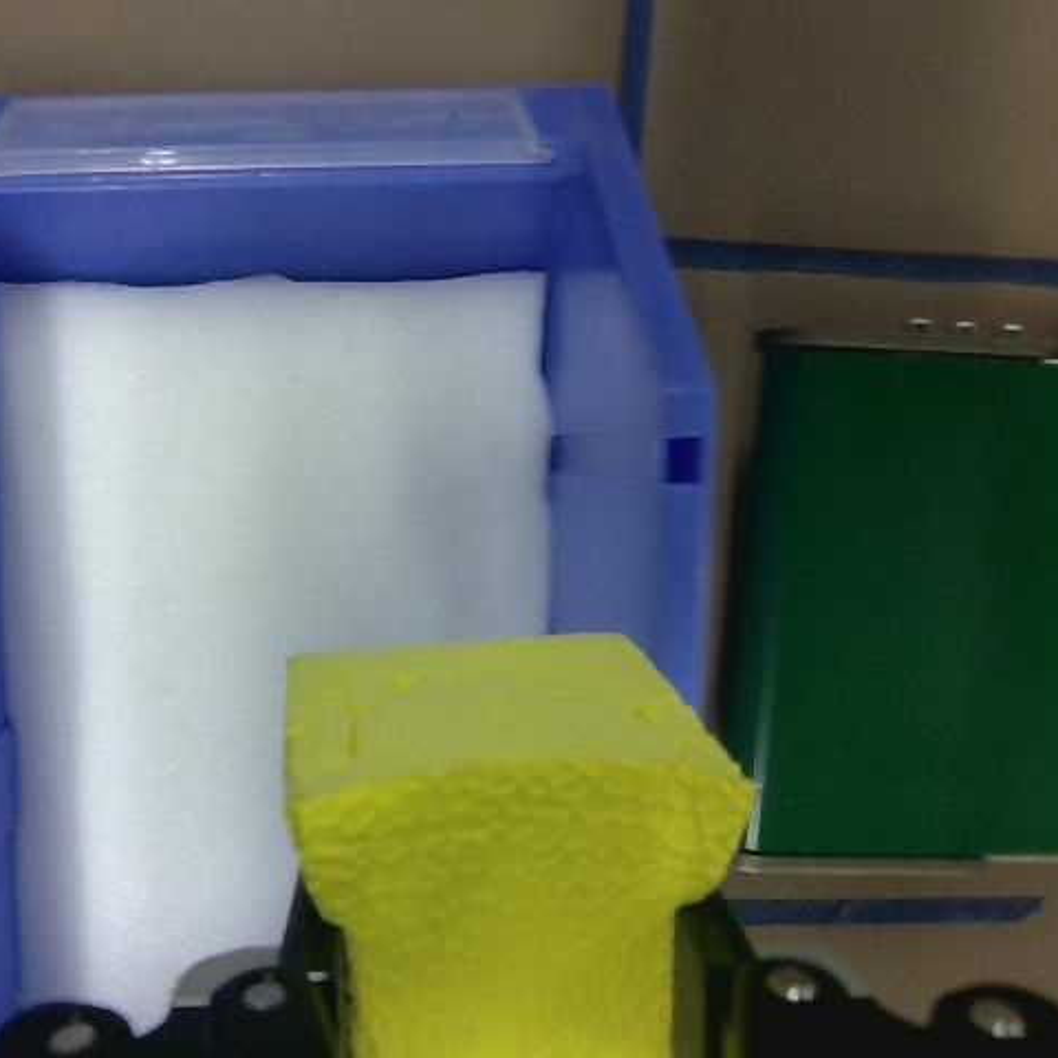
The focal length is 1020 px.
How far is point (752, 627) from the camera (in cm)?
31.1
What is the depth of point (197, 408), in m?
0.288
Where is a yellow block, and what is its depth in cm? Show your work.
Position in the image: (510, 805)
Edge pixels: (300, 846), (735, 846)
Size in the image = 735 - 300 = 435 px
True size: about 5.7 cm
Distance from the camera = focal length * true size / size in the image = 1020 * 5.7 / 435 = 13.4 cm
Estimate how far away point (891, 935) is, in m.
0.368
